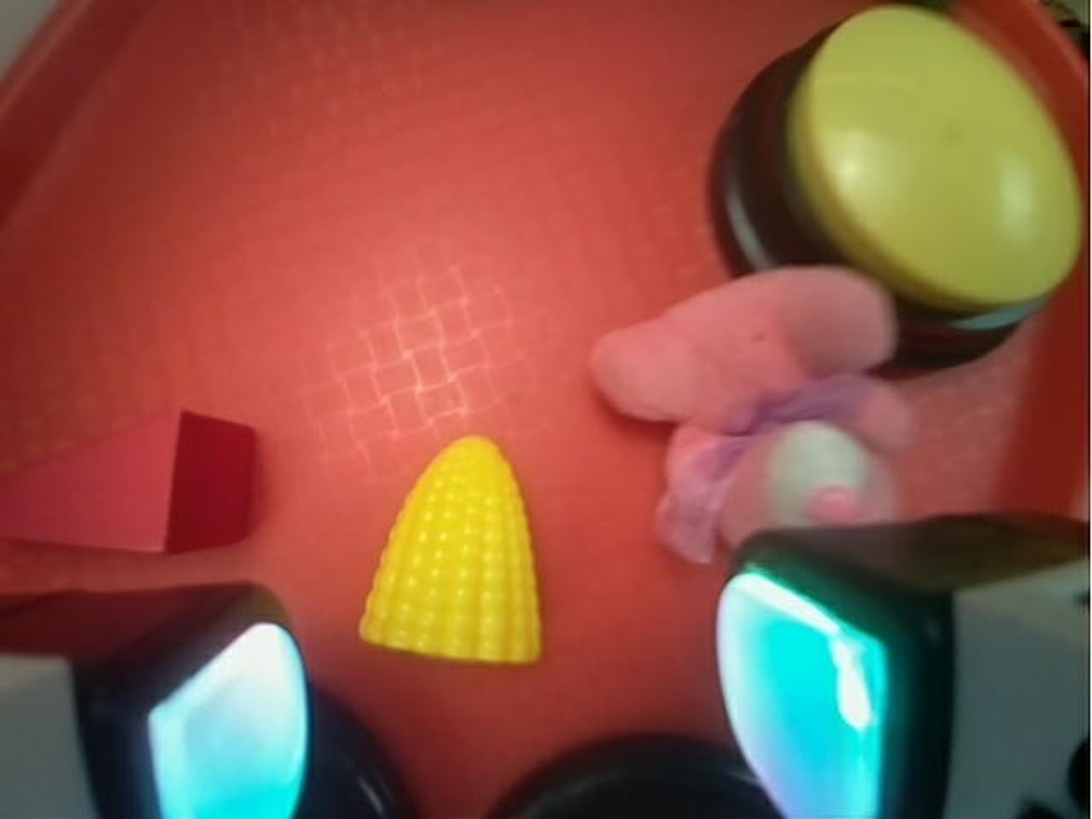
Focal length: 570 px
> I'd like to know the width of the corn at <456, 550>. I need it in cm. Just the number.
2.9
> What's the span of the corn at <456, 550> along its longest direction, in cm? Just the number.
4.2
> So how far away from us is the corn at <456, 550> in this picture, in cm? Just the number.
10.4
